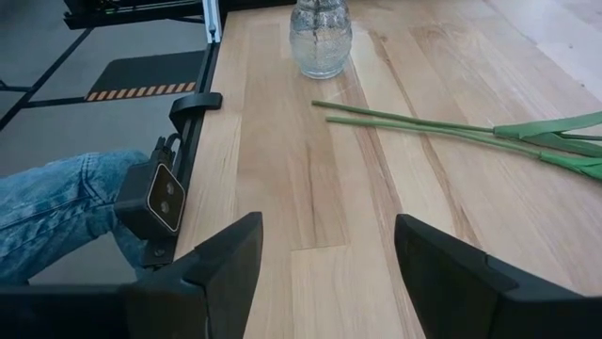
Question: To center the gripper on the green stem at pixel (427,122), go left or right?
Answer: right

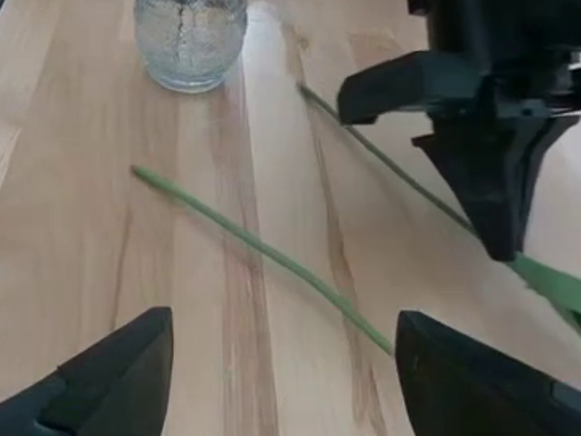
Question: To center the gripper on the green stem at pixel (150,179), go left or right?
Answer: left

